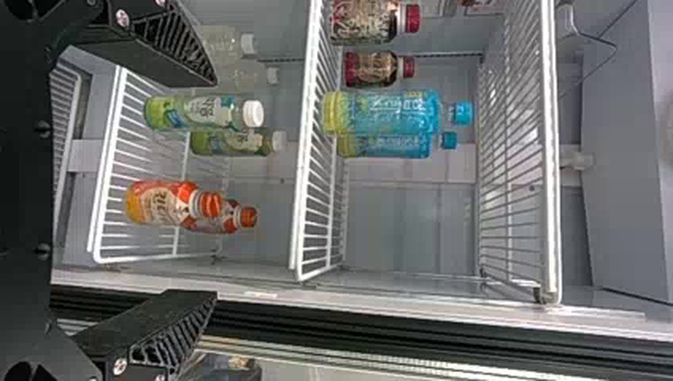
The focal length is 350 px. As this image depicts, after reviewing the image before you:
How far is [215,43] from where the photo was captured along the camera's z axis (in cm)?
55.5

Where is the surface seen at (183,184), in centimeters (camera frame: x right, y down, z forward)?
(-22.8, -0.6, 49.5)

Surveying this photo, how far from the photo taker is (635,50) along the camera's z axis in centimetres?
53.9

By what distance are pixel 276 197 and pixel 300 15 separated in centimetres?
37.6

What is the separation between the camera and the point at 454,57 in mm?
750

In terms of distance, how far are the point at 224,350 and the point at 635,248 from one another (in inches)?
23.67

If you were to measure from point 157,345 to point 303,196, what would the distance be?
29.3 centimetres

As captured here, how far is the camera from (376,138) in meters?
0.59

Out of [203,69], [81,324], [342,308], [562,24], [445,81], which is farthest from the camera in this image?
[445,81]

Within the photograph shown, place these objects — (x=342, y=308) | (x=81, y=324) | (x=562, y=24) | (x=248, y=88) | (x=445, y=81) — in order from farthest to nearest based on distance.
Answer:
(x=445, y=81)
(x=248, y=88)
(x=562, y=24)
(x=81, y=324)
(x=342, y=308)

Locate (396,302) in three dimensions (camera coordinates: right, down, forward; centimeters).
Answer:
(5.8, 12.2, 36.9)

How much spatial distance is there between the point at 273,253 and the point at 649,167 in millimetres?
676

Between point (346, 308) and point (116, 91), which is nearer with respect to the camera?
point (346, 308)

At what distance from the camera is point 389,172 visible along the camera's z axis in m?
0.74

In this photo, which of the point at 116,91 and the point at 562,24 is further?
the point at 116,91

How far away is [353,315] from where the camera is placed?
0.28 m

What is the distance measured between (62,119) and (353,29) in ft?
2.75

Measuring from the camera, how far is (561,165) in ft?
2.19

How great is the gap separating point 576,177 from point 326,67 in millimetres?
531

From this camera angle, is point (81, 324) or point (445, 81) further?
point (445, 81)

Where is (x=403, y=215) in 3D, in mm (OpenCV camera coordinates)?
(131, 55, 732)

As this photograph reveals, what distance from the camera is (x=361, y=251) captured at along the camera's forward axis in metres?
0.73

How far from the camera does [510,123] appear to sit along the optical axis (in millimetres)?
544
